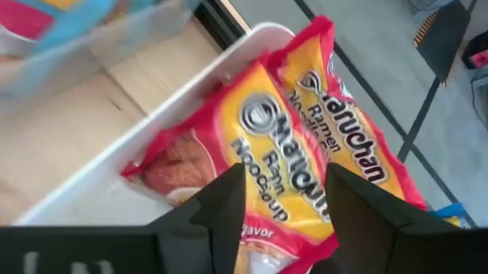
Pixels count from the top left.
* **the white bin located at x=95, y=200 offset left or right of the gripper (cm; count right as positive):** -11.8
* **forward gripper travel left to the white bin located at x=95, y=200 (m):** 0.044
